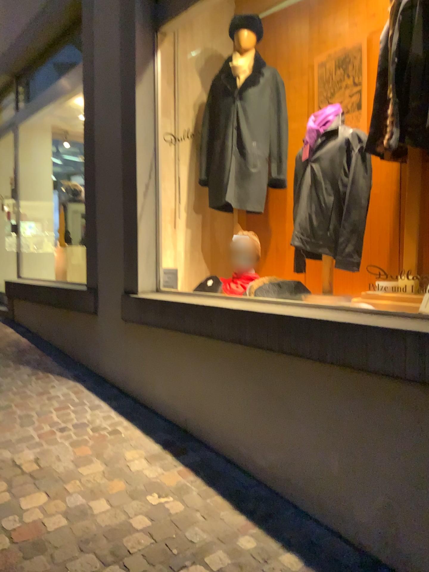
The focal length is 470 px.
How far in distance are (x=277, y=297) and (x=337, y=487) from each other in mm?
902

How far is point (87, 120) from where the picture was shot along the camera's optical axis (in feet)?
11.0

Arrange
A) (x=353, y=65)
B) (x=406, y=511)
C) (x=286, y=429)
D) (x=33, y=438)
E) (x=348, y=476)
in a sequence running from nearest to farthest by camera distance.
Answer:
(x=406, y=511), (x=348, y=476), (x=286, y=429), (x=33, y=438), (x=353, y=65)

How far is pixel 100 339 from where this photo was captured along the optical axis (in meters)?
3.53

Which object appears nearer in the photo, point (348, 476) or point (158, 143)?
point (348, 476)

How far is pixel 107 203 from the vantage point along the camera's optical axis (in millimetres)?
3324

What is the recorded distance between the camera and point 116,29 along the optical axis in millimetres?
3344

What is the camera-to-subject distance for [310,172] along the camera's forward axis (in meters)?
2.42

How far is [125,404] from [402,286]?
6.02 ft

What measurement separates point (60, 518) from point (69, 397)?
1.25 m

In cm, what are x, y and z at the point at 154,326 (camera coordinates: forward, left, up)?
(288, 36, -28)

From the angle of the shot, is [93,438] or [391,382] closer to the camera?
[391,382]

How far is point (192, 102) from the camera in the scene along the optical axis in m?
3.42

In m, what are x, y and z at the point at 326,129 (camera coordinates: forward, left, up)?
(2.55, -0.61, 0.81)

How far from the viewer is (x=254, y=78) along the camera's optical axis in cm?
307

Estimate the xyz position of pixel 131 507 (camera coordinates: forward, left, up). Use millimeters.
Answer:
(2037, 353, -981)

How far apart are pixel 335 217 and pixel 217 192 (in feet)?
3.12

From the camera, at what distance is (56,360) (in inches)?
153

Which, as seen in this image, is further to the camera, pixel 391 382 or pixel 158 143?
pixel 158 143

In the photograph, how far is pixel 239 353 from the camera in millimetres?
2326

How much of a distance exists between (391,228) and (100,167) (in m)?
1.98

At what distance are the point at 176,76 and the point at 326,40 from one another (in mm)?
1013

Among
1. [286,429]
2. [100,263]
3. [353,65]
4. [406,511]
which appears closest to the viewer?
[406,511]
